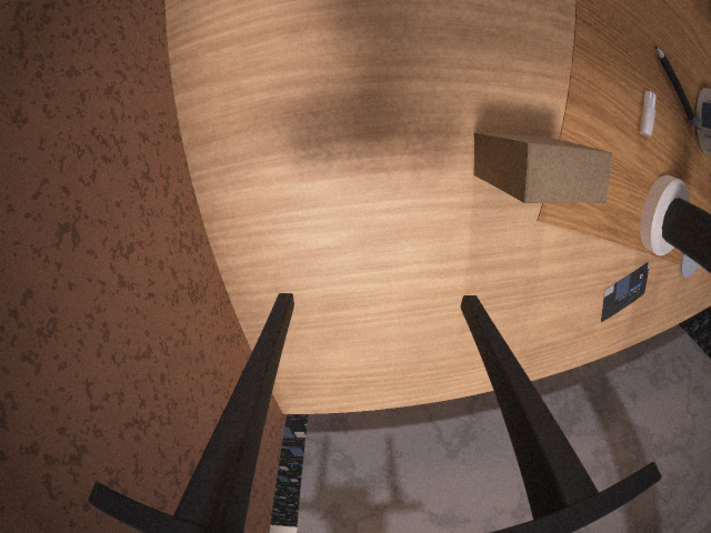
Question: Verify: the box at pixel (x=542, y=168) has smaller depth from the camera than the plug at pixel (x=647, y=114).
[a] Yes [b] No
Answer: [a]

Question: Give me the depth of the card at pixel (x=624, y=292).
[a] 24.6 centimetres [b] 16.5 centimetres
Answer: [a]

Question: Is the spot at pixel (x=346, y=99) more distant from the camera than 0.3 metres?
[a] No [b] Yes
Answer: [a]

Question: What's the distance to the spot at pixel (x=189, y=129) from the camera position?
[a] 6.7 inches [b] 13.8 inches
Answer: [a]

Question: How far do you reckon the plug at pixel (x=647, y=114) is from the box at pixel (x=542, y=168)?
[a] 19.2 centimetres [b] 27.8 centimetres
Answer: [a]

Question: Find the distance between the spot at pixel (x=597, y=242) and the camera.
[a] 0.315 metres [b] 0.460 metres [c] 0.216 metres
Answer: [c]

